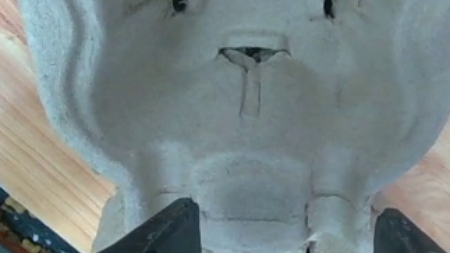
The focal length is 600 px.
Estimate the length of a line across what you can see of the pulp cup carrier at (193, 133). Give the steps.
Physical size ≈ 9.8 cm
Opposite edges: (59, 133), (439, 133)
Apparent size = 439 - 59 = 380 px
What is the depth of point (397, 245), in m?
0.113
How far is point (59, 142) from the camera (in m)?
0.246
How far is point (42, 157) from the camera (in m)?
0.249
